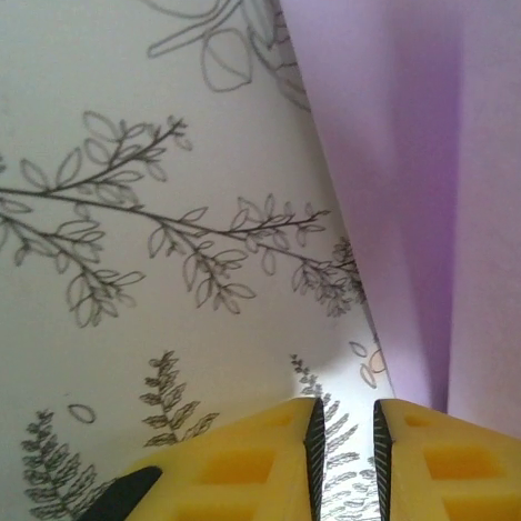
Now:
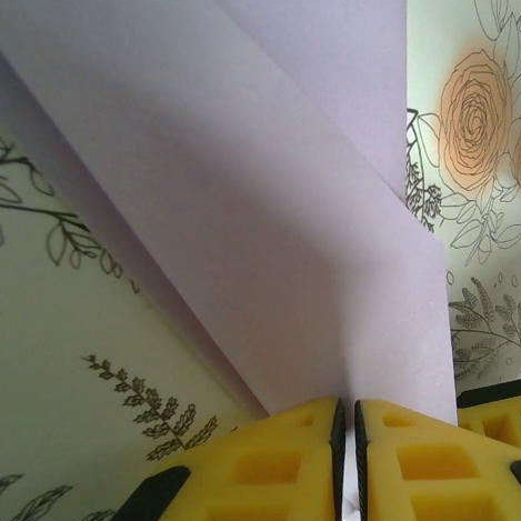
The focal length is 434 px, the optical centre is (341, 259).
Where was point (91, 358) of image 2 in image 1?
[298, 358]
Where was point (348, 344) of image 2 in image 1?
[452, 378]
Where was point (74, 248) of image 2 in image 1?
[310, 283]
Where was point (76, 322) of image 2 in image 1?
[297, 332]
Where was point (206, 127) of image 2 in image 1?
[399, 208]
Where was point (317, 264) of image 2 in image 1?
[444, 313]
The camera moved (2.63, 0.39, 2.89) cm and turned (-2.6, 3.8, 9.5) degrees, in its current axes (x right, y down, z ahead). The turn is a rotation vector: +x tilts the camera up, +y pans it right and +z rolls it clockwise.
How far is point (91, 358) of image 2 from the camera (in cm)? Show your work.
Match in image 1: (298, 358)
Lens distortion: small
Corrected for the turn = (298, 358) rotated by (2.6, -3.8, -9.5) degrees = (285, 346)
Disparity in x = 285 - 91 = 194 px
Pixels from centre = 285 - 341 = -56 px
Depth = (focal length * move right - pixels from centre * move ahead) / disparity = (434 * 2.63 - (-56) * 2.89) / 194 = (1141.42 - (-161.84)) / 194 = 1303.26 / 194 = 6.7 cm
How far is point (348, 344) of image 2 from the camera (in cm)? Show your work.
Match in image 1: (452, 378)
Lens distortion: small
Corrected for the turn = (452, 378) rotated by (2.6, -3.8, -9.5) degrees = (437, 338)
Disparity in x = 437 - 348 = 89 px
Pixels from centre = 437 - 341 = 96 px
Depth = (focal length * move right - pixels from centre * move ahead) / disparity = (434 * 2.63 - 96 * 2.89) / 89 = (1141.42 - 277.44) / 89 = 863.98 / 89 = 9.7 cm
